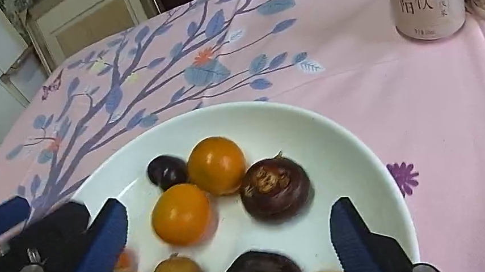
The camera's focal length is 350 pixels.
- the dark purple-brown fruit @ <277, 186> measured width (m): 0.041
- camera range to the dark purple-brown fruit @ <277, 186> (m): 0.193
